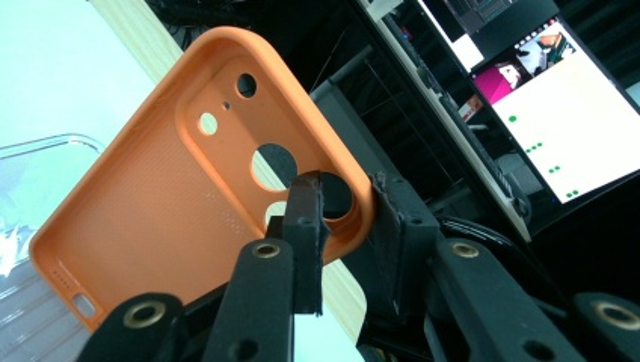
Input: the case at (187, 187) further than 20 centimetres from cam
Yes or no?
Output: No.
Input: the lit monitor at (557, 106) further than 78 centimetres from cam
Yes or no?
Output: Yes.
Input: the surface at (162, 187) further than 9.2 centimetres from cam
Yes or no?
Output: Yes.
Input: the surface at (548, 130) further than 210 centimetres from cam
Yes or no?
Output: No.
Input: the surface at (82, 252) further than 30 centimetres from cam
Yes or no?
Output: No.
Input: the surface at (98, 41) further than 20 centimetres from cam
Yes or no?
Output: Yes.
